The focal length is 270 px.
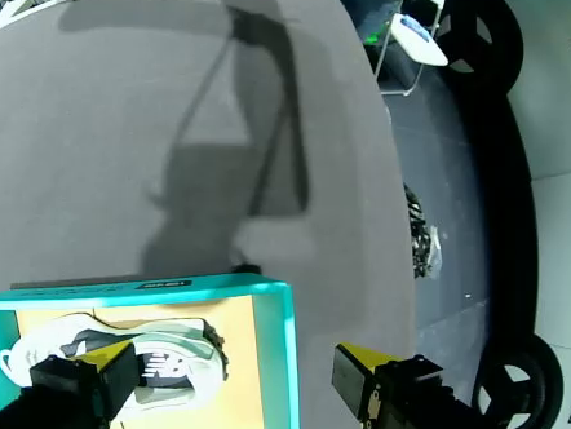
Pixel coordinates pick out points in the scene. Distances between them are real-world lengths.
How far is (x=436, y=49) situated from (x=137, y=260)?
1740mm

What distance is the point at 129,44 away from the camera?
343 millimetres

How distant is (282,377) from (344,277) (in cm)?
19.5

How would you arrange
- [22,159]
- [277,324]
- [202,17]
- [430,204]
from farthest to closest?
[430,204], [202,17], [22,159], [277,324]

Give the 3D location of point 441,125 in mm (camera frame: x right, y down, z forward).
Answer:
(1131, -660, 1672)

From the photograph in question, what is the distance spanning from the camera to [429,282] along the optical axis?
1420 mm

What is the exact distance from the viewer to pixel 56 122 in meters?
0.290

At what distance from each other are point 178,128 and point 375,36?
1863 millimetres

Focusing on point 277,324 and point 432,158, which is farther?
point 432,158

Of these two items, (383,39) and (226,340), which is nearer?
(226,340)

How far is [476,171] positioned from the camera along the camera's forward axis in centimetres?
174.6

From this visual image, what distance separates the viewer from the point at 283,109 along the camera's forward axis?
40.2cm

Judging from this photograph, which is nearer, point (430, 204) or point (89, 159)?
point (89, 159)

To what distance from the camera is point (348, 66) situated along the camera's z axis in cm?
46.4

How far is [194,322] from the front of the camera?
0.991ft

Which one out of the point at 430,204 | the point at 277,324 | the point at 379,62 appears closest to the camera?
the point at 277,324

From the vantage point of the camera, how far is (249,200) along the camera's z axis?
0.363 m

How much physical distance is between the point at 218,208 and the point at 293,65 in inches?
11.15

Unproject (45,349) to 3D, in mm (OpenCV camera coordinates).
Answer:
(-273, 148, 194)

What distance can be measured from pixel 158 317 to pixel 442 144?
1.944 meters

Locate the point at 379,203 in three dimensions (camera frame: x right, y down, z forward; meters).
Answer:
(0.153, -0.021, 0.429)

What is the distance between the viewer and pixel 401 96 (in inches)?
62.18

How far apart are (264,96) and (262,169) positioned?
4.87 inches
